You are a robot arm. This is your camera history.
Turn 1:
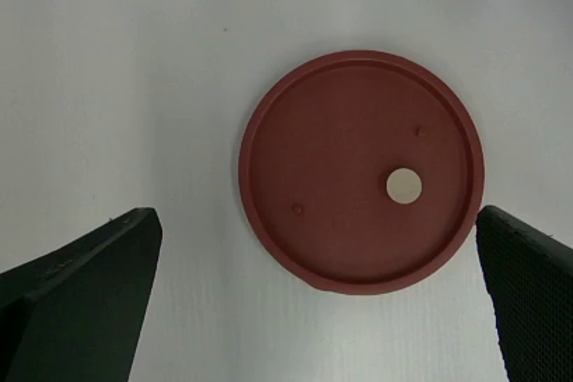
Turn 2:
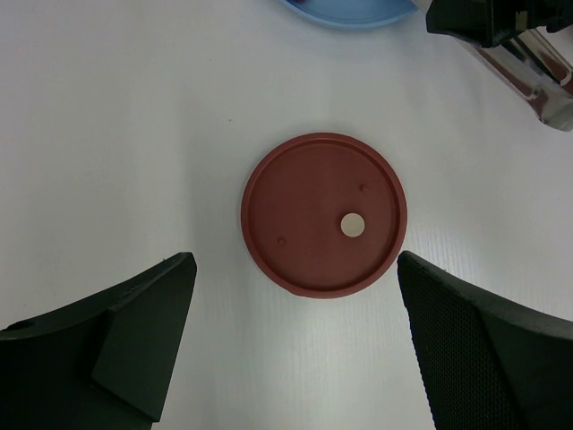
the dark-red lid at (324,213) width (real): 14.6 cm
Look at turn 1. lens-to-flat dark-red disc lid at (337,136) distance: 33.3 cm
